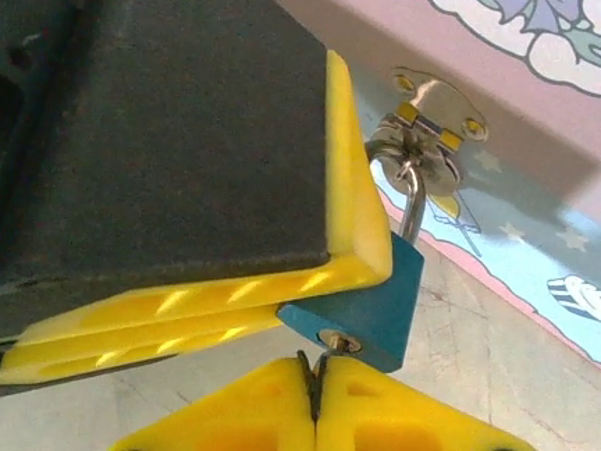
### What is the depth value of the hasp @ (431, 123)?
Somewhere near 108 millimeters.

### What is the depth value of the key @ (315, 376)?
Somewhere near 86 millimeters.

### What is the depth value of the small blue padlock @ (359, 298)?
Somewhere near 93 millimeters.

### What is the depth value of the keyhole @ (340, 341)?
Somewhere near 93 millimeters.

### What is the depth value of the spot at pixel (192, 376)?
Somewhere near 145 millimeters.

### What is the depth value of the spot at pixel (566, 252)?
Somewhere near 110 millimeters.

